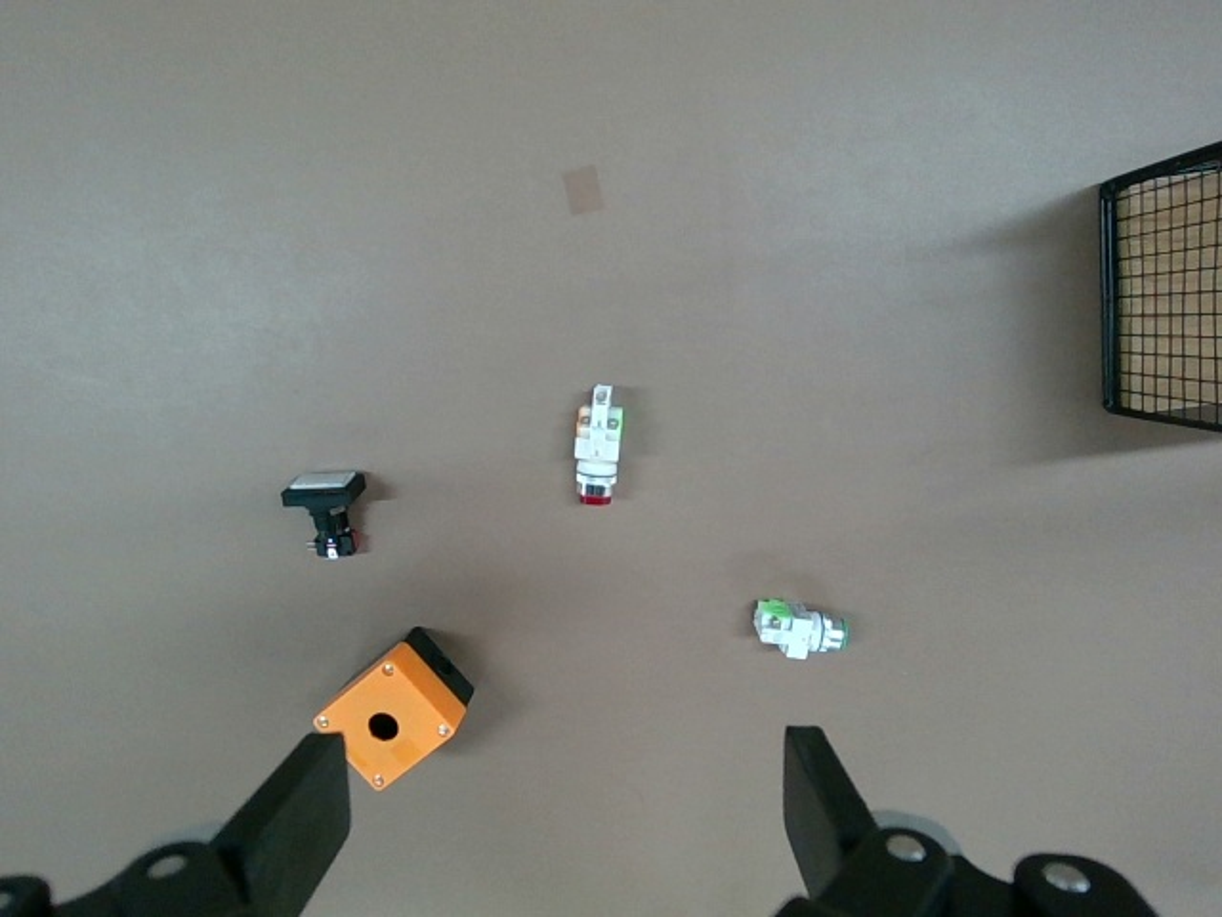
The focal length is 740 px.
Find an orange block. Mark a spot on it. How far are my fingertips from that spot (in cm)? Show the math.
Where the fingertips would meet: pixel (570, 746), depth ≈ 16.4 cm
Orange block: pixel (401, 707), depth ≈ 51.1 cm
Forward = object depth − fingertip depth = 51.1 − 16.4 = 34.7 cm
Right of the fingertips ≈ -13.9 cm
Down from the fingertips ≈ 10.5 cm
Total distance = √(forward² + right² + down²) = √(34.7² + (-13.9)² + 10.5²) = 38.8 cm
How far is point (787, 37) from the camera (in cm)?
48.0
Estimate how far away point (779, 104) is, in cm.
48.8
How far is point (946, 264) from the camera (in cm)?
50.3
